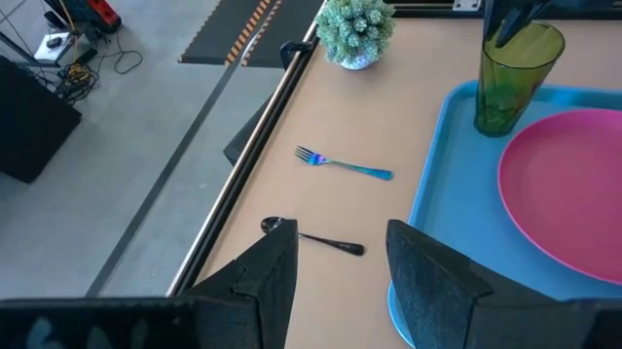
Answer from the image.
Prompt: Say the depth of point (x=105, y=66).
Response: Close to 115.1 in.

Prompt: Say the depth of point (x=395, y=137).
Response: Close to 22.1 in.

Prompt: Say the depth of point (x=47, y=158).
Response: Close to 97.2 in.

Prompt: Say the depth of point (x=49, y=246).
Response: Close to 78.2 in.

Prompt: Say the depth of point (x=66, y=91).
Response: Close to 114.2 in.

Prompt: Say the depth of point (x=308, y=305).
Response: Close to 18.2 in.

